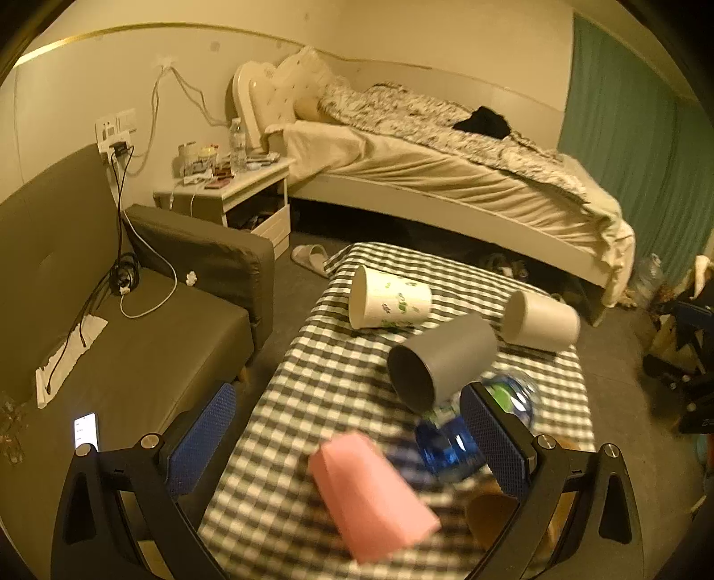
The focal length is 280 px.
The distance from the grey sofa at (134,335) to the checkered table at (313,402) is 548 mm.
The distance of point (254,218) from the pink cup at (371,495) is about 1193 mm.
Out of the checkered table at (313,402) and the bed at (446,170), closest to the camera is the checkered table.
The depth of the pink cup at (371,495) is 144 mm.
